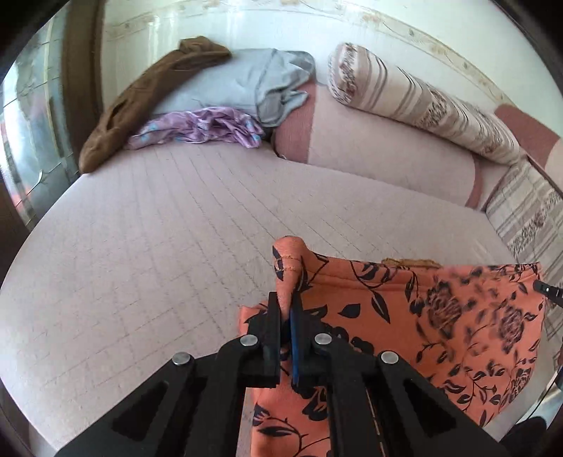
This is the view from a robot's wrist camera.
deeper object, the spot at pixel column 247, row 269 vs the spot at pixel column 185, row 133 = spot at pixel column 185, row 133
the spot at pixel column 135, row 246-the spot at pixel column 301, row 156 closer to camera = spot at pixel column 135, row 246
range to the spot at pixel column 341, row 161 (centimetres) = 59
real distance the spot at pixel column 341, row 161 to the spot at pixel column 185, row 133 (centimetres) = 46
